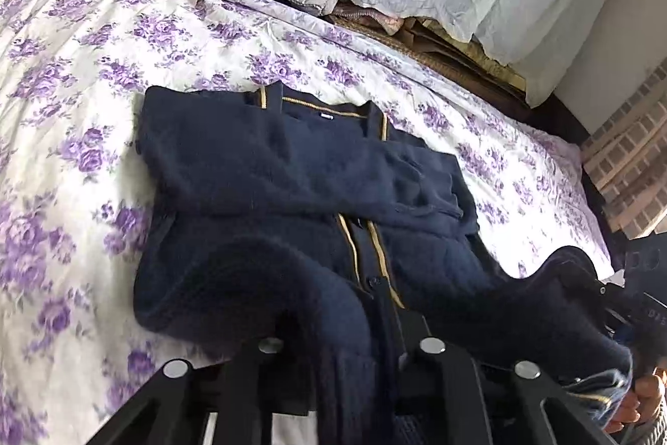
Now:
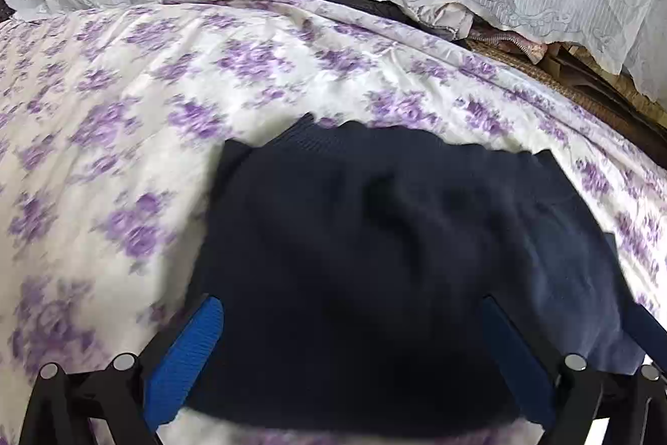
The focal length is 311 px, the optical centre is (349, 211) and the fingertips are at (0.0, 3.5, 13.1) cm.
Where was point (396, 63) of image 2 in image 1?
[270, 33]
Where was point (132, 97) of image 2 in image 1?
[65, 59]
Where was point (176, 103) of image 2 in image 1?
[104, 63]
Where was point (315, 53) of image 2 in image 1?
[208, 26]
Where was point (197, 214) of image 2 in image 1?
[131, 141]
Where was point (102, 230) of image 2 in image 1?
[58, 154]
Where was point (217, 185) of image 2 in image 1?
[144, 121]
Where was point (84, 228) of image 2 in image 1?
[42, 156]
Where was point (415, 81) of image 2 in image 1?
[285, 47]
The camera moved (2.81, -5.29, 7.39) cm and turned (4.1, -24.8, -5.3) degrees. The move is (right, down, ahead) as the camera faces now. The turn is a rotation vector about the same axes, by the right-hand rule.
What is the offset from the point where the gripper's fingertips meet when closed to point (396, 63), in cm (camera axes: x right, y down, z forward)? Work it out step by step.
Match in image 1: (270, 33)
Lens distortion: too large to triangulate
Depth by eye ≈ 30.9 cm
Right of the camera ≈ 5.0 cm
Down from the camera ≈ -16.0 cm
Offset = (right, down, depth) − fingertips = (5.0, -16.0, 30.9) − (0.0, 3.5, 13.1) = (5.0, -19.5, 17.8) cm
If I closed now, would that point be between the fingertips? no
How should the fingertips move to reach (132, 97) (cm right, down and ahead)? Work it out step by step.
Match in image 1: (65, 59)
Lens distortion: too large to triangulate
Depth by eye ≈ 21.3 cm
Right of the camera ≈ -19.3 cm
Down from the camera ≈ -10.2 cm
Offset = (right, down, depth) − fingertips = (-19.3, -10.2, 21.3) − (0.0, 3.5, 13.1) = (-19.3, -13.7, 8.2) cm
If I closed now, would that point be between the fingertips? no
